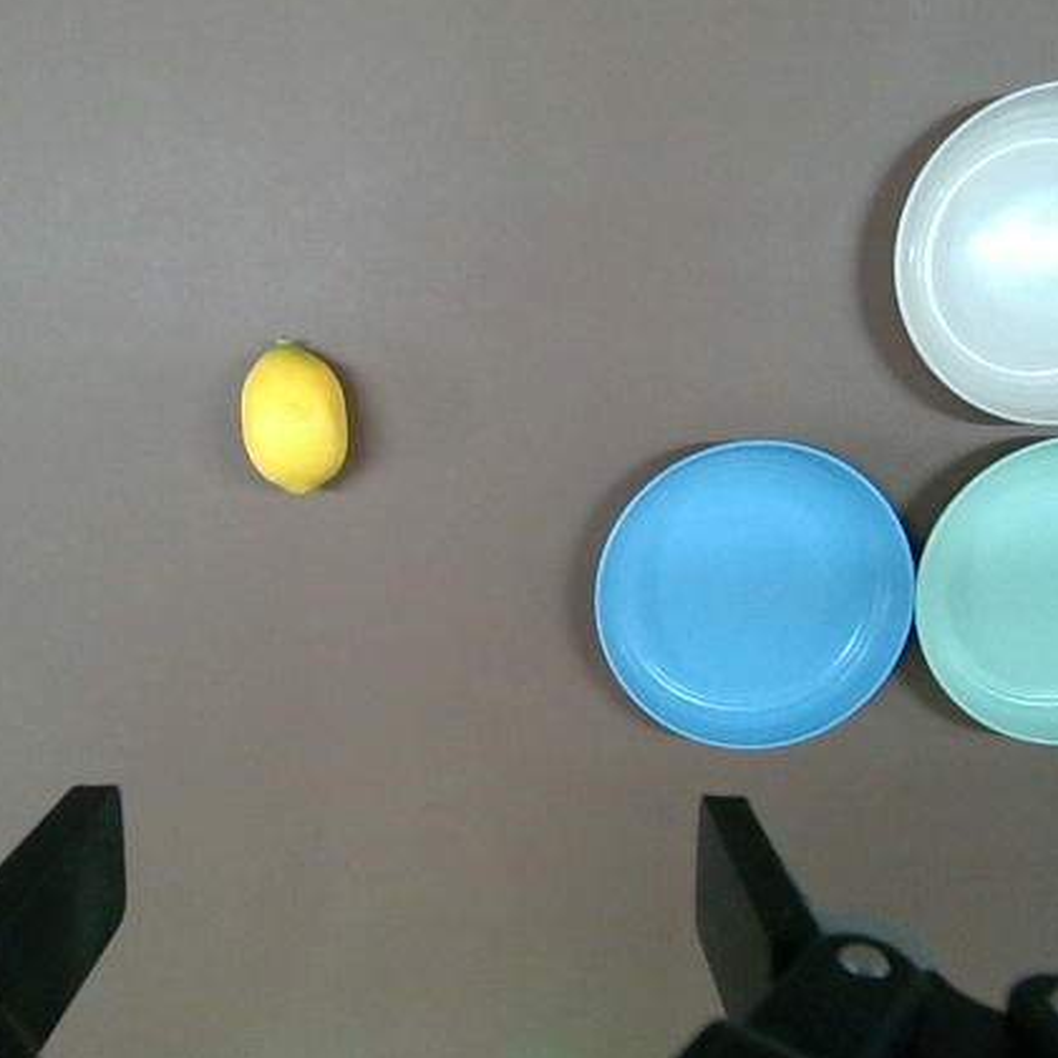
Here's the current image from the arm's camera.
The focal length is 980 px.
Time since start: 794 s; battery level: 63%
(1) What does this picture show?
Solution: A yellow lemon and blue, pale green and white plates sit on a plain grey-brown surface, with dark gripper fingers at the bottom.
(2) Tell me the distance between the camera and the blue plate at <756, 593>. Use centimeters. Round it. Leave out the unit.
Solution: 62
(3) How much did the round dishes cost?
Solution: I can't tell from the photo.
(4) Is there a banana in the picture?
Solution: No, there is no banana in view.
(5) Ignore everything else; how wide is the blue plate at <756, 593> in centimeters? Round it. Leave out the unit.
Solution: 20
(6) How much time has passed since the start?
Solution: 794 s
